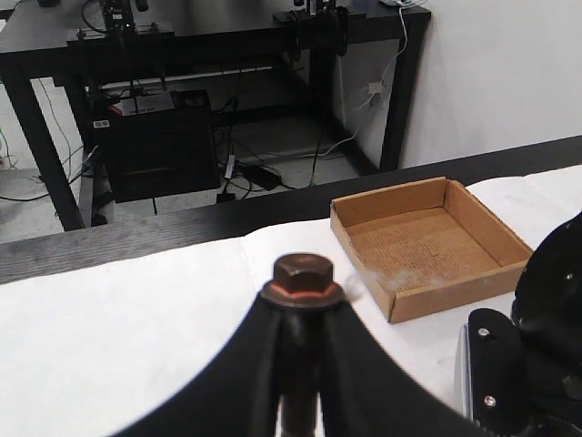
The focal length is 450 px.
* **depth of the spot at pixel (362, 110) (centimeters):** 187.4
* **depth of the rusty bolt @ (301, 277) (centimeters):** 10.9
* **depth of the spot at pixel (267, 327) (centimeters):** 9.5
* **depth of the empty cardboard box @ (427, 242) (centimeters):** 51.4
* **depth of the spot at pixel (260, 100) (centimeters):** 240.3
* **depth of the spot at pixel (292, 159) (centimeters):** 206.4
